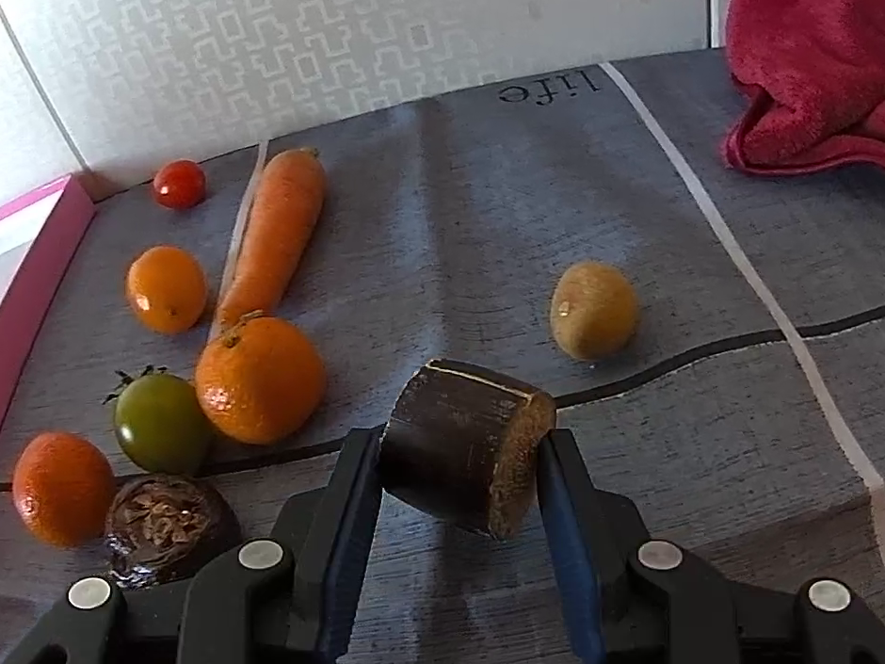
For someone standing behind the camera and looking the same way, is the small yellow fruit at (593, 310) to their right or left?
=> right
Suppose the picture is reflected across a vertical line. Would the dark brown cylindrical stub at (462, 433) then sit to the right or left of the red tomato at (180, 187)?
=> left
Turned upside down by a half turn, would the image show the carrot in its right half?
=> yes
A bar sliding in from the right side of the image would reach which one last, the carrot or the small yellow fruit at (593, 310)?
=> the carrot
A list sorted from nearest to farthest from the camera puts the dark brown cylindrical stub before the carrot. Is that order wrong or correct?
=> correct
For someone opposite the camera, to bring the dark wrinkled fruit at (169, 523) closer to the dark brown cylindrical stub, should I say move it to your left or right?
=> left
